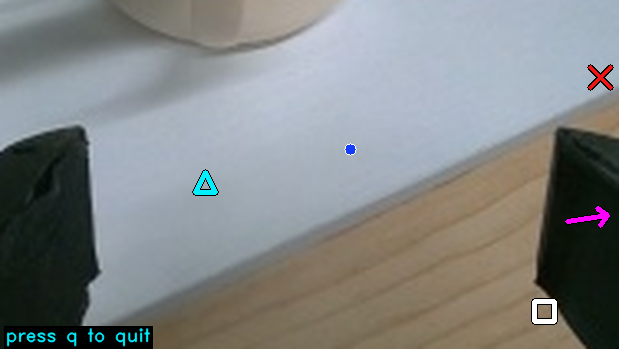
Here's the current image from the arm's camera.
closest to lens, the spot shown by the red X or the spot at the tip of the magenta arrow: spot at the tip of the magenta arrow
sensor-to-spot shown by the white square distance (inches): 7.6
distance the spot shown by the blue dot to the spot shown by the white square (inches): 2.6
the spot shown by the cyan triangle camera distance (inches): 7.1
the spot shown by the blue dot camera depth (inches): 7.6
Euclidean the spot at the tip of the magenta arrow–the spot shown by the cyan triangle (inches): 4.3
